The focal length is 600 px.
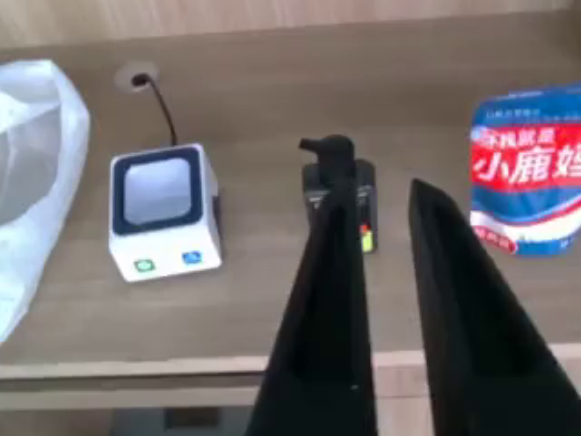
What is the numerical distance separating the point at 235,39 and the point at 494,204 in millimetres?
450

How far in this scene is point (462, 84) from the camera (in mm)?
721

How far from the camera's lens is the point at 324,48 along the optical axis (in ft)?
2.581

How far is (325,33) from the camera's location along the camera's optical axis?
31.71 inches

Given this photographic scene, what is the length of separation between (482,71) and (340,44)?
0.617ft

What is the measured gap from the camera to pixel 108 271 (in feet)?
2.013

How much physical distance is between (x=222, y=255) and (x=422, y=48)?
38.9 cm

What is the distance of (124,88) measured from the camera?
2.570 ft

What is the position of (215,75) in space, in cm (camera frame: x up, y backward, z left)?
(18.4, -77.6, 9.5)

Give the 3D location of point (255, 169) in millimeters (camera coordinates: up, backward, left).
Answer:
(54, -672, 38)

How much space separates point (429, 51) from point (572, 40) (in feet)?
0.616

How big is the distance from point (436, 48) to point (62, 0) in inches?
19.28

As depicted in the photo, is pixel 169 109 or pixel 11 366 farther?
pixel 169 109

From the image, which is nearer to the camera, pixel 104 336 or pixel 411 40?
pixel 104 336

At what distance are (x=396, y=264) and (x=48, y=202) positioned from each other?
34.1 cm

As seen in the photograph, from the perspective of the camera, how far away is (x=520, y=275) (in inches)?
21.73

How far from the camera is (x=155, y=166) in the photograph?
1.978 feet

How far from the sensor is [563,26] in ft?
2.523

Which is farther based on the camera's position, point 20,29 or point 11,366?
point 20,29

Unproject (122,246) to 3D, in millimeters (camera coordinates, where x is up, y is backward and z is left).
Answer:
(-26, -564, 155)

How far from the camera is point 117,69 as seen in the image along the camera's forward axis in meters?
0.809
